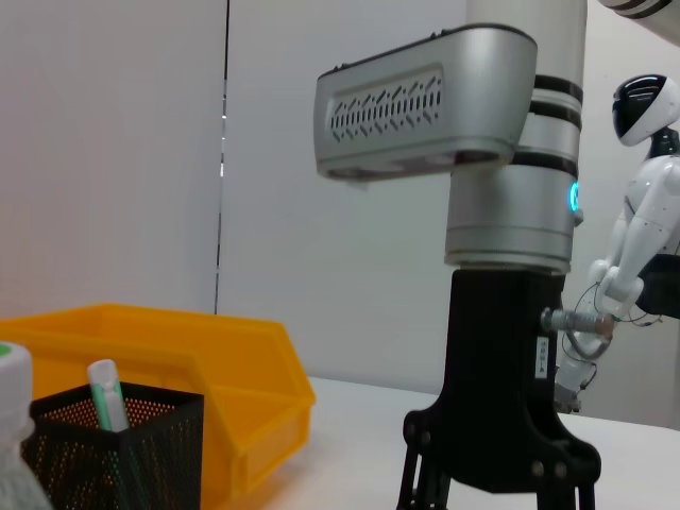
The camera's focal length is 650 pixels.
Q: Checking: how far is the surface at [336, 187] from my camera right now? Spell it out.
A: thirty-three inches
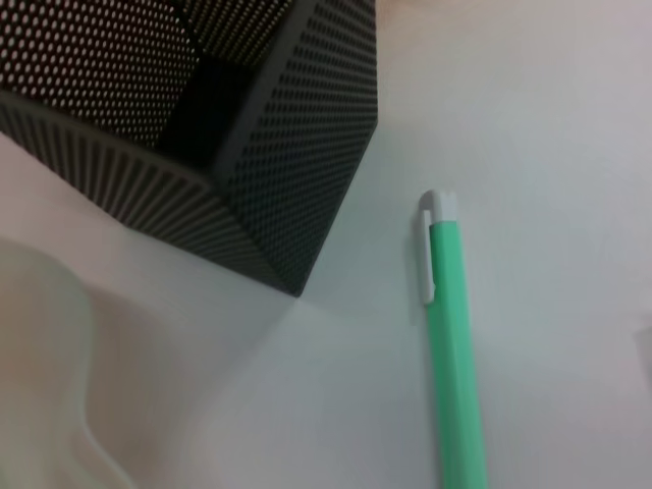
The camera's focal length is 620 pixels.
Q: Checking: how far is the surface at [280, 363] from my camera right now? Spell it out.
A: eight inches
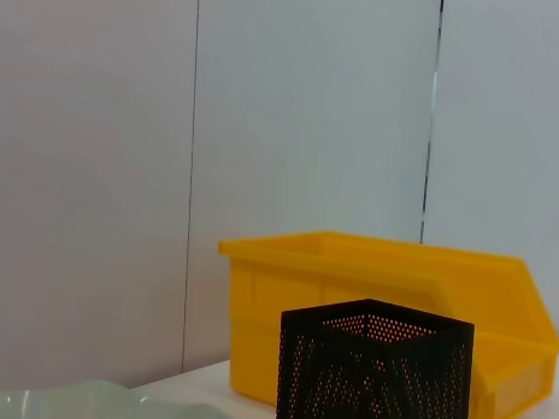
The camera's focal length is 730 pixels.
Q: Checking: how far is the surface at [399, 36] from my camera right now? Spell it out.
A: thirty-three inches
